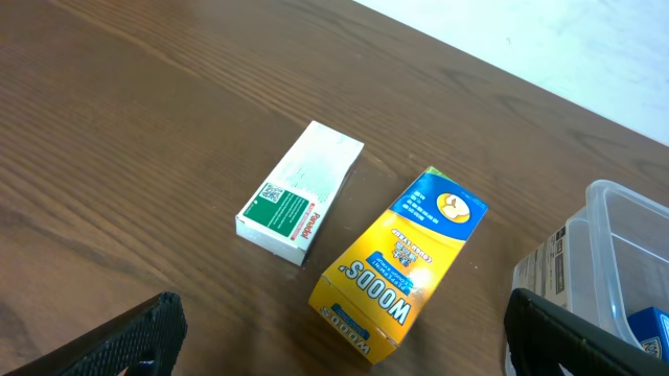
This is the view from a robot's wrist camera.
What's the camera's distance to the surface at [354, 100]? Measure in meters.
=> about 0.379 m
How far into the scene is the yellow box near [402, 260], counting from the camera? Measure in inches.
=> about 8.3 in
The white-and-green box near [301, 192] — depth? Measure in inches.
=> about 9.7 in
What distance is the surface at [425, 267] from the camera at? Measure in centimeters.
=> about 21.2 cm
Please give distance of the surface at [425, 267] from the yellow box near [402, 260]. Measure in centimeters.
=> about 1.5 cm
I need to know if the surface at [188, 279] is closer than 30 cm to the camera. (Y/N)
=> Y
